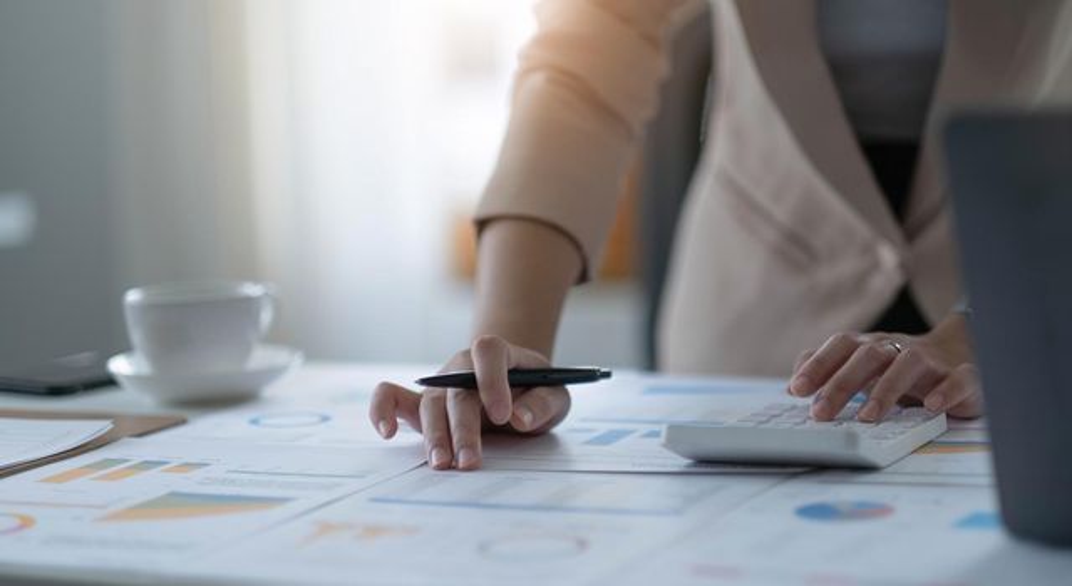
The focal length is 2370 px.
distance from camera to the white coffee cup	1.9 m
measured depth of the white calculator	1.5 m
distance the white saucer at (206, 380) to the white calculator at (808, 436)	0.6 m
